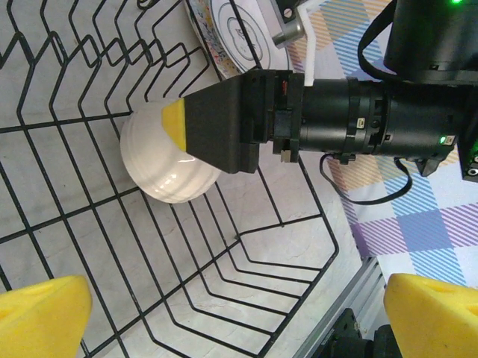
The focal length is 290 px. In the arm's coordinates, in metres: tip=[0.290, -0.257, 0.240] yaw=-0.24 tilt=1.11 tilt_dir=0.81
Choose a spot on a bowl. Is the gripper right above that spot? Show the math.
Bowl: pixel (173, 177)
Where the gripper would land: (42, 306)
Gap right in the image ≈ 0.061 m
Gap up in the image ≈ 0.109 m
Image right, in the arm's axes = (cos(yaw), sin(yaw)) = (cos(-0.24), sin(-0.24)) = (0.971, -0.238)
Image up, in the arm's axes = (-sin(yaw), cos(yaw)) = (0.238, 0.971)
Move = gap right * image right + gap up * image up = 0.061 * (0.971, -0.238) + 0.109 * (0.238, 0.971) = (0.085, 0.091) m
New position = tip + move = (0.290, -0.257) + (0.085, 0.091) = (0.375, -0.166) m
Distance to move = sqrt(0.085^2 + 0.091^2) = 0.125 m
Lined up (within 0.02 m)? 0.125 >= 0.02, so no
